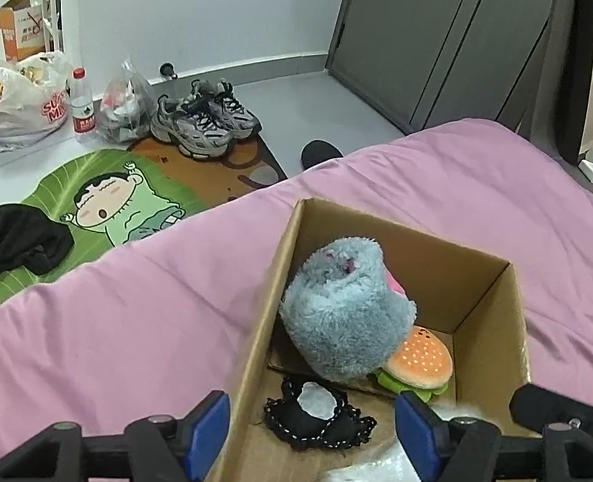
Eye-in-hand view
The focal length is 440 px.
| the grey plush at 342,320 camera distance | 22.6 cm |
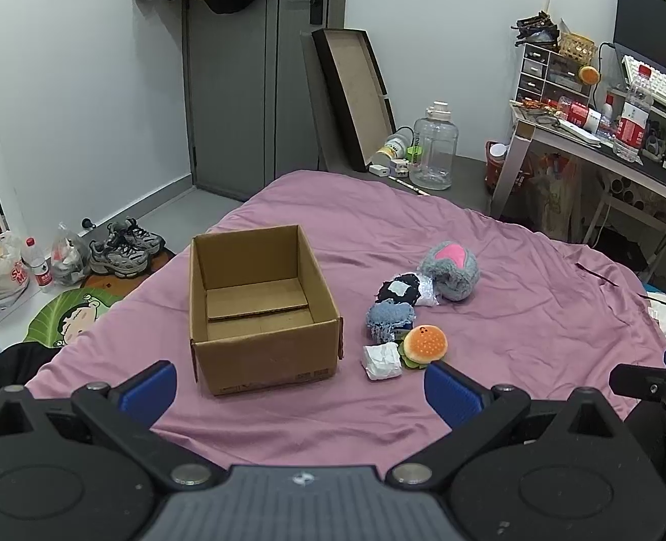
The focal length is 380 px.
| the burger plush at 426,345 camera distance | 43.4 cm |
